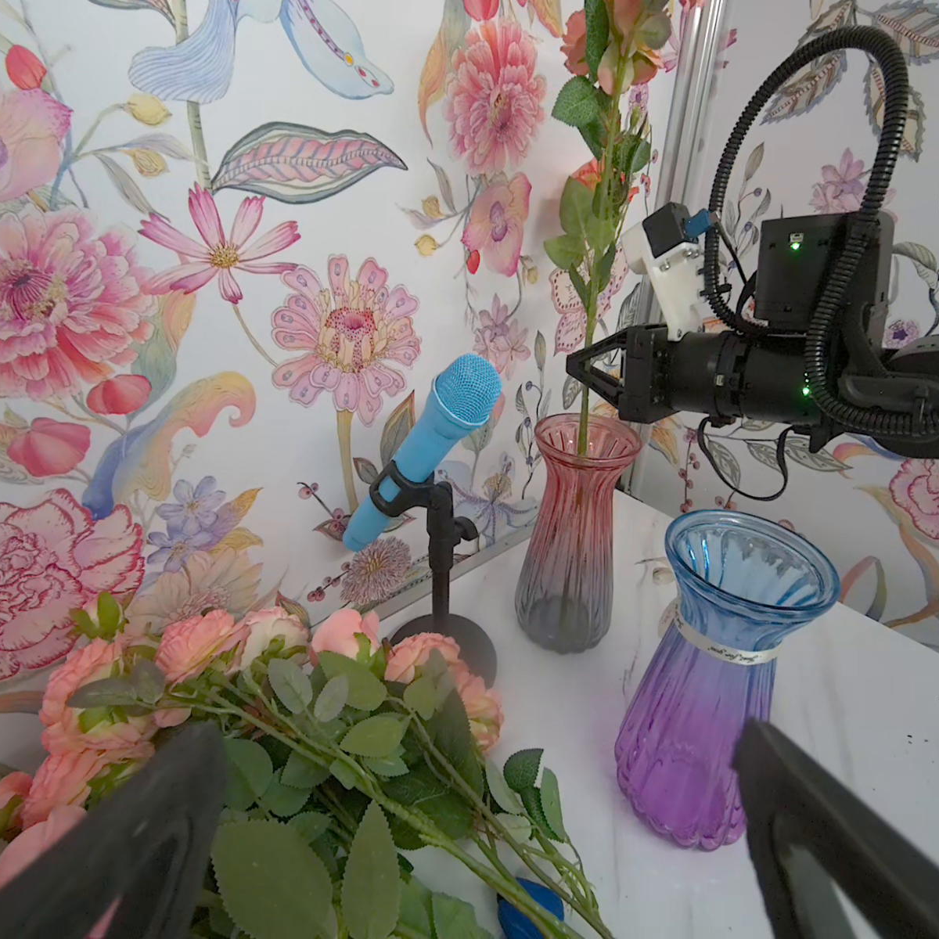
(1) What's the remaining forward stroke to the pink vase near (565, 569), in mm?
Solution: 349
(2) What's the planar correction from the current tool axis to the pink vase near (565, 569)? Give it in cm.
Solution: 8.0 to the right, 23.3 down
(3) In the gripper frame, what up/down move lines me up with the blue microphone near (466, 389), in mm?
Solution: 40 down
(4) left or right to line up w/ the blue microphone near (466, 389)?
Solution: left
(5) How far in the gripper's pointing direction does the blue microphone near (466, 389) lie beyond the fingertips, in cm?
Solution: 29.2
